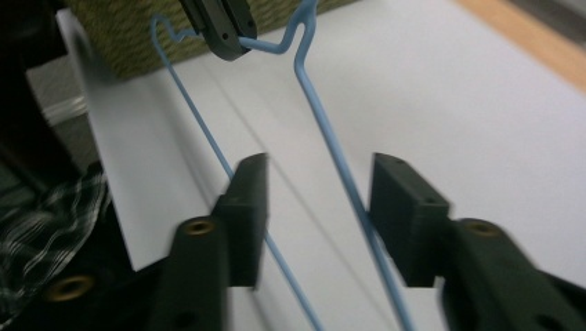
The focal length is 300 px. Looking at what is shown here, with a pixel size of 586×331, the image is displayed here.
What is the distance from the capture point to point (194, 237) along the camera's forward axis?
0.212 feet

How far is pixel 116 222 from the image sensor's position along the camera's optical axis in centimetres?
33.0

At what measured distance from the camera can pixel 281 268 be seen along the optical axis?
0.255 m

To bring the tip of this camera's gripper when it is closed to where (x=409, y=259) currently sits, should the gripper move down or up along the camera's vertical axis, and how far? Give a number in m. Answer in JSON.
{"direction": "down", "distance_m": 0.018}

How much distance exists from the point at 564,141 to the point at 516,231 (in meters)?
0.127

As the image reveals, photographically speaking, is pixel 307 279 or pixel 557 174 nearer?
pixel 307 279

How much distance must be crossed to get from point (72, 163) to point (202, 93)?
30.4 centimetres

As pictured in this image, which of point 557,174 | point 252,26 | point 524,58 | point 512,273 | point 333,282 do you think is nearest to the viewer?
point 512,273

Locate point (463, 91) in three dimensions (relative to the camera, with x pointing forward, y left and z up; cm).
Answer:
(34.7, -19.9, 8.5)

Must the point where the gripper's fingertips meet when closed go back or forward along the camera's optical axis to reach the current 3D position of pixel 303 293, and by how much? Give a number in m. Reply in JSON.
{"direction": "forward", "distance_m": 0.133}

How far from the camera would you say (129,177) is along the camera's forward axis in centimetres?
29.5

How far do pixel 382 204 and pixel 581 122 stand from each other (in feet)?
1.228

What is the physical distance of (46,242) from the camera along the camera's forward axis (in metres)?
0.306

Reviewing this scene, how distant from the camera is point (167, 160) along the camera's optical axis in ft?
0.998

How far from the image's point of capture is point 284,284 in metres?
0.249

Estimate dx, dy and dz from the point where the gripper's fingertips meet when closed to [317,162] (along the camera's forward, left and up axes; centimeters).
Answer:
(19.0, -1.6, 1.0)

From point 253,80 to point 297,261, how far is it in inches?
8.39

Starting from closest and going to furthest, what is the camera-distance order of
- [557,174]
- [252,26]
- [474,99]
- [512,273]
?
1. [512,273]
2. [252,26]
3. [557,174]
4. [474,99]

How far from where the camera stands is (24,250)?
299mm

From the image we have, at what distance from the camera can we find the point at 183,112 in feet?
1.092

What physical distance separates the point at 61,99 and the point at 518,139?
139.1 centimetres

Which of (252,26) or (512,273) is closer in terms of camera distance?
(512,273)

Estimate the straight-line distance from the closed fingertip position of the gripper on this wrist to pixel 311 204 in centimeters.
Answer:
17.2

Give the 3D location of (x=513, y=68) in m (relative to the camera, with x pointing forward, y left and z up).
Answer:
(0.364, -0.270, 0.119)

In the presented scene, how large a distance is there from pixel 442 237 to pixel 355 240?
0.653ft

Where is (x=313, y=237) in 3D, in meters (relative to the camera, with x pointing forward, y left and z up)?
(0.267, -0.018, -0.065)

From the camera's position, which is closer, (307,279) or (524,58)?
(307,279)
